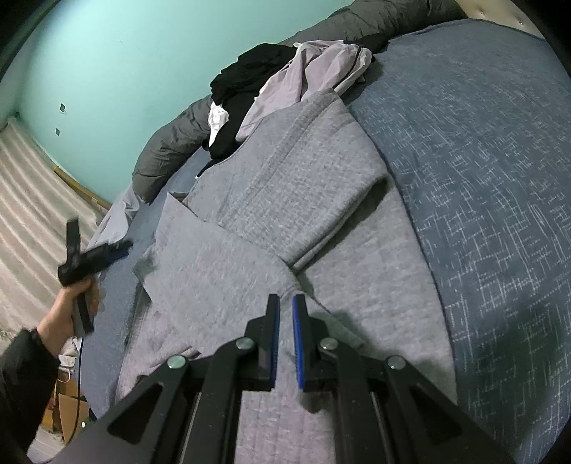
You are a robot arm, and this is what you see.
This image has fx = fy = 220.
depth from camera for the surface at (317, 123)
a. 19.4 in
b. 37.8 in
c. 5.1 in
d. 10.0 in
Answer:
d
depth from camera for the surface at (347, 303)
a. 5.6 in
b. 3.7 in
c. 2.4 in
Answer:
a
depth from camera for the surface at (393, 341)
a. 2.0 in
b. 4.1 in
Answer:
b
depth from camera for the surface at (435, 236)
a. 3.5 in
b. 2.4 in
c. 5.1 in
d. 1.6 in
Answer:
c
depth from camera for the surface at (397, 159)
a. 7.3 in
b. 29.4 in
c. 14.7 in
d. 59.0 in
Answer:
a
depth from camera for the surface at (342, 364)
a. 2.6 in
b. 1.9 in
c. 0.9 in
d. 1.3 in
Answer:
a
